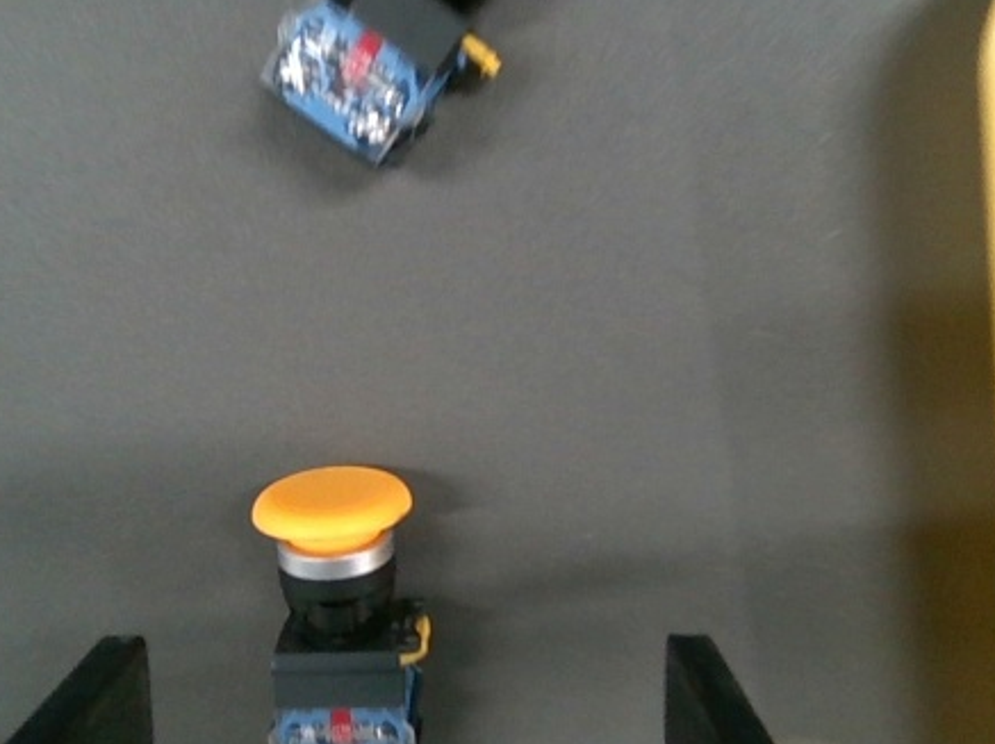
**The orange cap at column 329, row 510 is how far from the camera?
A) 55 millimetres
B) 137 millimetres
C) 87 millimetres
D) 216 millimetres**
D

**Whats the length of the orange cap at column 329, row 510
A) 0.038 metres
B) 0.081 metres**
A

